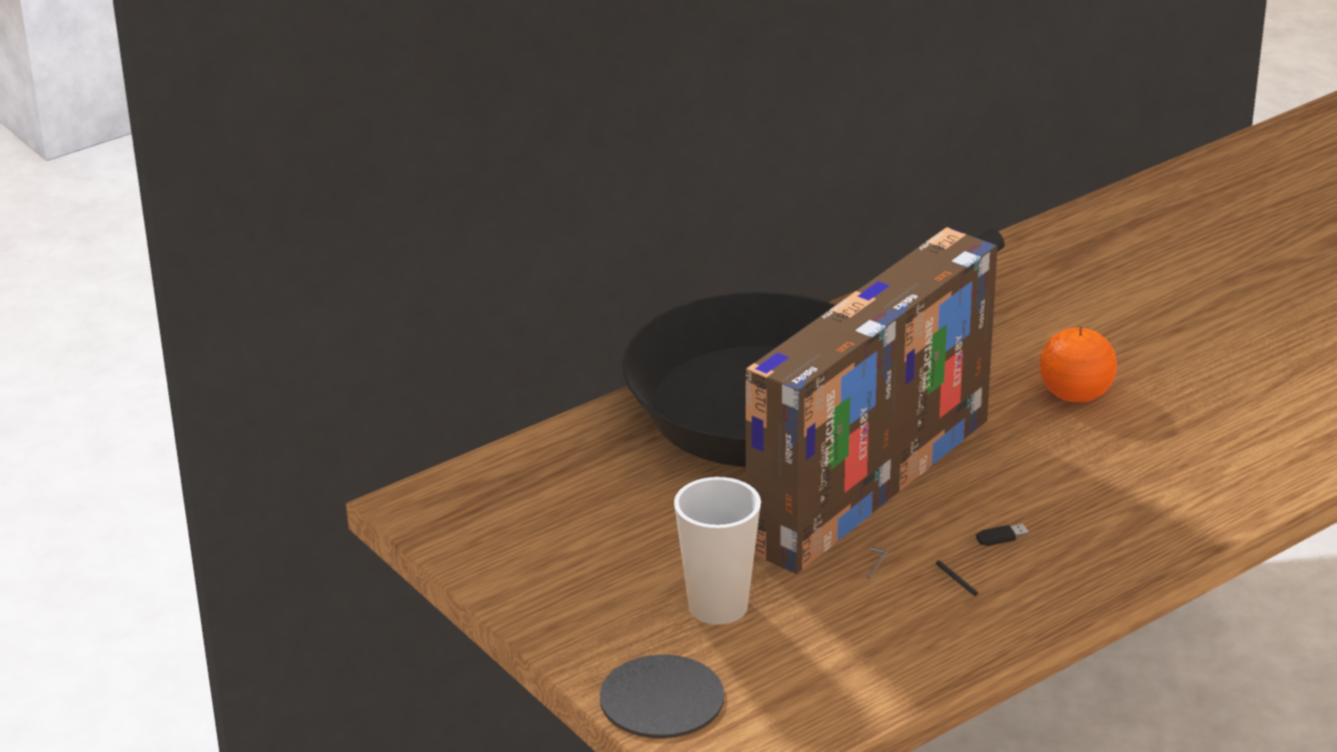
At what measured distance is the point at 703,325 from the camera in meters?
2.41

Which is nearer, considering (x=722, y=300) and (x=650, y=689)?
(x=650, y=689)

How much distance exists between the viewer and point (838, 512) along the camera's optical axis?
2.16 meters

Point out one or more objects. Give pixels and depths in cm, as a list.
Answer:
- box (869,396): 213.3 cm

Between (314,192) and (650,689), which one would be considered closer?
(650,689)

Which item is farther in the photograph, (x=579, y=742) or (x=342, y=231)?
(x=579, y=742)

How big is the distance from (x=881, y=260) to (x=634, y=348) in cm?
67.6

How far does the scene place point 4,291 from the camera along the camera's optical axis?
14.258ft

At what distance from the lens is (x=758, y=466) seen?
6.915ft

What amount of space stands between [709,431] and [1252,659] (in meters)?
1.44

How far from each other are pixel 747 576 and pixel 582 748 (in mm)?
995

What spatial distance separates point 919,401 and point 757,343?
0.26 m

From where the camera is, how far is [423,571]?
2.15m

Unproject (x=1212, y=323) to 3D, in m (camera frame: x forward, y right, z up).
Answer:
(2.448, 0.501, 0.049)

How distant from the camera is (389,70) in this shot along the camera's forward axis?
7.977 feet

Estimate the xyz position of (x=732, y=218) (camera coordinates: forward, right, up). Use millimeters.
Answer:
(2788, 67, 166)

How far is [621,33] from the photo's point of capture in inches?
101.69

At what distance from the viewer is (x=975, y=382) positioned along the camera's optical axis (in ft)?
7.46
